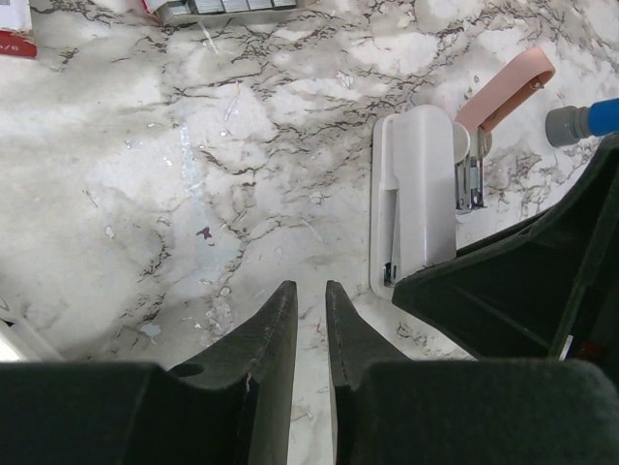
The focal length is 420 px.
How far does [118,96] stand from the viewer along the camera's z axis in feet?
0.56

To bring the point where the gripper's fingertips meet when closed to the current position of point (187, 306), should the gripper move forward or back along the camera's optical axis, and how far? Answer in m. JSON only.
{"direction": "forward", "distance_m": 0.036}

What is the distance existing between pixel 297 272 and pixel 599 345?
133 millimetres

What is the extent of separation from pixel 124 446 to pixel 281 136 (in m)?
0.19

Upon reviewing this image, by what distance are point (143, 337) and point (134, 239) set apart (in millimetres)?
40

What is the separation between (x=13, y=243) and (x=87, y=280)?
2.7 centimetres

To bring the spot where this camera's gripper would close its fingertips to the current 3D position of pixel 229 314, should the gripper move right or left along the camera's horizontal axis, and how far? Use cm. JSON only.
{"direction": "left", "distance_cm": 3.7}

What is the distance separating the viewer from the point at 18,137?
6.03 inches

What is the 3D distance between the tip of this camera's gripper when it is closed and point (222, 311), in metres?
0.06

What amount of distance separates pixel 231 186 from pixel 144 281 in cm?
5.6

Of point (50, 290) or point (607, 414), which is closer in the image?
point (607, 414)

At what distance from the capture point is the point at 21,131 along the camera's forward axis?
15.3cm

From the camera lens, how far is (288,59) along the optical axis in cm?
21.2

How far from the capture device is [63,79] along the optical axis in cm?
16.0

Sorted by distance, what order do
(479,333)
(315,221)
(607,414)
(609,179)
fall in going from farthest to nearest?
(315,221), (479,333), (609,179), (607,414)

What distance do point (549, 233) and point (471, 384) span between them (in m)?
0.13

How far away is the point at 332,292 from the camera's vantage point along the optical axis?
0.432ft

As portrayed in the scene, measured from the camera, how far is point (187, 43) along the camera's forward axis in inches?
7.27

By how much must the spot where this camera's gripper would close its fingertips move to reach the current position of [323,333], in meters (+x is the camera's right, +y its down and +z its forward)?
(0.007, 0.033, 0.075)

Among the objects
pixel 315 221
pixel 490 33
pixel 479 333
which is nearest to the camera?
pixel 479 333

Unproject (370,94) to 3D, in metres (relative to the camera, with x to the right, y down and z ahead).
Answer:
(0.036, -0.080, 0.241)

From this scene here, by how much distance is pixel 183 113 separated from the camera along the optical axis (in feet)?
0.60

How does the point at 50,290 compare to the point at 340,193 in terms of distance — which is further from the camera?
the point at 340,193

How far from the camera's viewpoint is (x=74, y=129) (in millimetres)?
162

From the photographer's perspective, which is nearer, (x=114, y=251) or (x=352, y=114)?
(x=114, y=251)

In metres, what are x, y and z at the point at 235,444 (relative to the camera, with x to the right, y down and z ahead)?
(-0.010, 0.029, 0.057)

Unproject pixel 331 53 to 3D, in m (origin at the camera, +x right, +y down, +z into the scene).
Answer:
(0.012, -0.096, 0.226)
